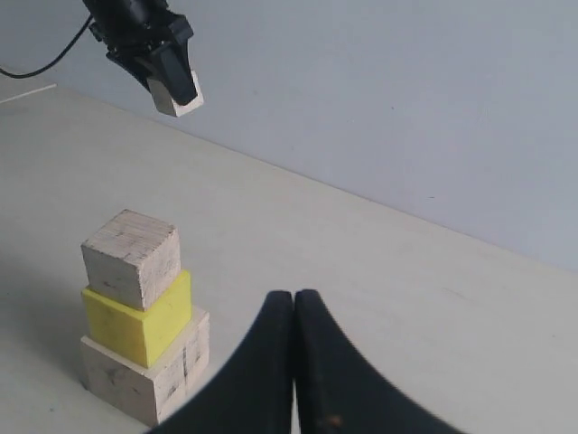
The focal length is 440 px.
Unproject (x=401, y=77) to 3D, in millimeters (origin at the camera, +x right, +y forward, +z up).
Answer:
(163, 640, 174)

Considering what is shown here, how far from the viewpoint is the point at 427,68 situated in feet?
2.02

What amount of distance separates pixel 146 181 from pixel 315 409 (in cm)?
71.3

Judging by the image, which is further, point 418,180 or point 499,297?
point 418,180

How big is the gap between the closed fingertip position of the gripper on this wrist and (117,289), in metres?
0.25

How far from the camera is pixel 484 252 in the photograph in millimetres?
663

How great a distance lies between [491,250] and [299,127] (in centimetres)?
35.9

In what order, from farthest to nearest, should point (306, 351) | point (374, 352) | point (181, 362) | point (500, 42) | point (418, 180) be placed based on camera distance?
point (418, 180)
point (500, 42)
point (374, 352)
point (181, 362)
point (306, 351)

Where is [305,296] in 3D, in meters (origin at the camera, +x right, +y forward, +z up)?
(0.005, 0.113, -0.025)

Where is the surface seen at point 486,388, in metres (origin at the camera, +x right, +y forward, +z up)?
(0.208, 0.472, -0.199)

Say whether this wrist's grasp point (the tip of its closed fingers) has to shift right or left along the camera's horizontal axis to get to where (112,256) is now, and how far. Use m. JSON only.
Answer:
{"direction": "left", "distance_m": 0.125}

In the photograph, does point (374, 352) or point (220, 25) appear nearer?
point (374, 352)

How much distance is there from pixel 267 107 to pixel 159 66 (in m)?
0.39

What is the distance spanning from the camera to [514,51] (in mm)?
557

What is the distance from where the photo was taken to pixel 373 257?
63.2 centimetres

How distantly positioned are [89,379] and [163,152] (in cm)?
48.4

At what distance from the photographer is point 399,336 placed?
0.52 metres

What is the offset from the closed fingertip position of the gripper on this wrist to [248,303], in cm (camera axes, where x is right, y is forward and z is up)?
(-4.8, 41.8, -9.2)

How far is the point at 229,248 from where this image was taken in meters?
0.62

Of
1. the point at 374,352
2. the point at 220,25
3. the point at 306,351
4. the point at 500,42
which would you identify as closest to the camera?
the point at 306,351

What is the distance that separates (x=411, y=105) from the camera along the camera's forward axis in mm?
650

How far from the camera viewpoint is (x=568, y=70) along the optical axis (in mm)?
538

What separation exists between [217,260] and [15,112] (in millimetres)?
594

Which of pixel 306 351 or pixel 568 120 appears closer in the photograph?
pixel 306 351

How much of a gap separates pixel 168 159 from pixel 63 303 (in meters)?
0.35

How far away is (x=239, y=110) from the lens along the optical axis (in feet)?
2.66

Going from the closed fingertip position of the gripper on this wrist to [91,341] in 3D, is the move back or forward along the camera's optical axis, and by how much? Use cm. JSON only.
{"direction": "forward", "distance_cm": 26.2}
